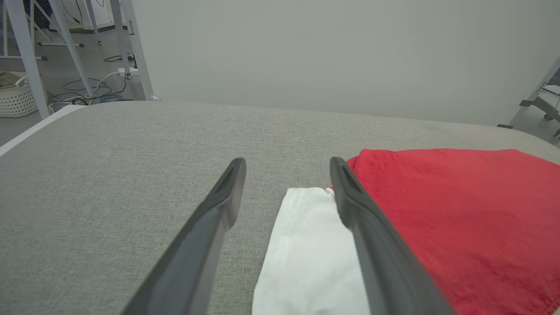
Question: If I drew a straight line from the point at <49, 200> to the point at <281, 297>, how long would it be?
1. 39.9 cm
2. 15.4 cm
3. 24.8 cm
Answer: 3

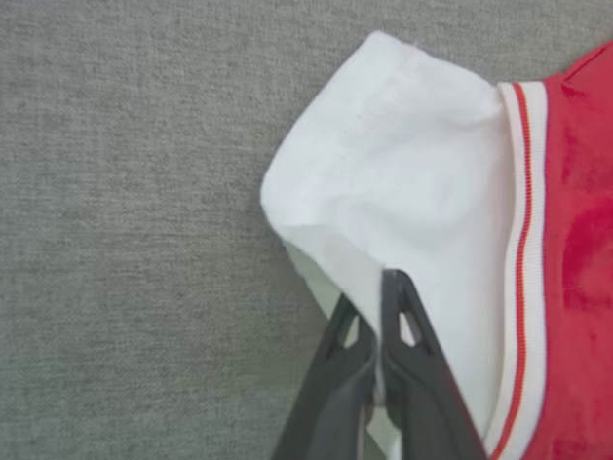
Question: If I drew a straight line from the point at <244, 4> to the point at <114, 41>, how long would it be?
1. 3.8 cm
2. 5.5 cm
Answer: 1

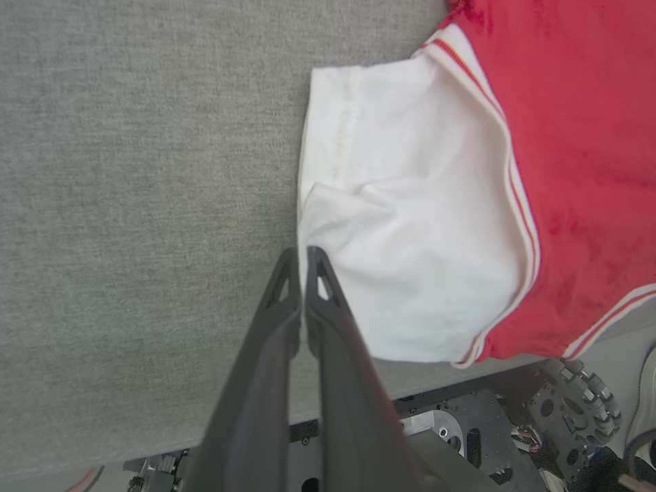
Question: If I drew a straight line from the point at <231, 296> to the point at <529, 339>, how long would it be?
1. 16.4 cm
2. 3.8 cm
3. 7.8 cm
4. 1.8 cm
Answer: 1

